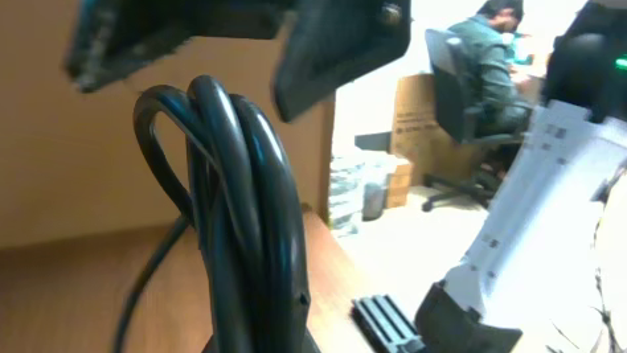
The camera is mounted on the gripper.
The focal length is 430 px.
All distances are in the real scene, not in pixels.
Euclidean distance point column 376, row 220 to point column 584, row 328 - 112.9 cm
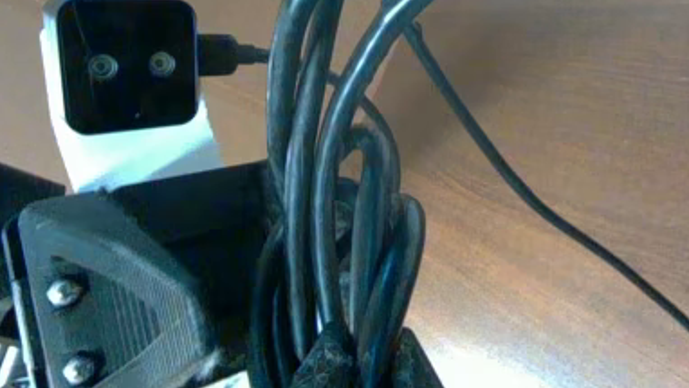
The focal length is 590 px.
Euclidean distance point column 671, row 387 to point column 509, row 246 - 24.1 cm
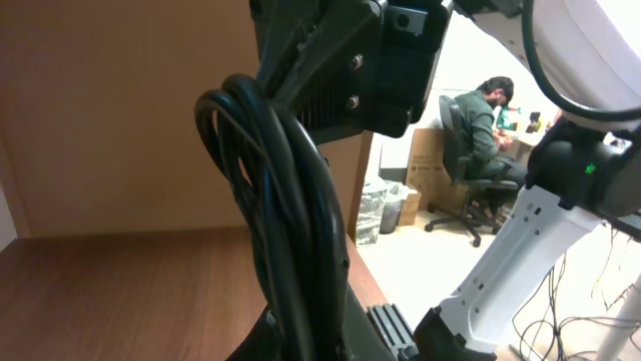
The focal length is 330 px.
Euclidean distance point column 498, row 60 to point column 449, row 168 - 91.9 cm
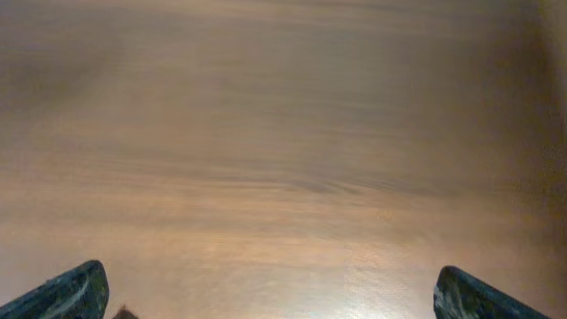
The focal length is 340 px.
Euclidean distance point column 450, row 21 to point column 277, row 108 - 35.5 cm
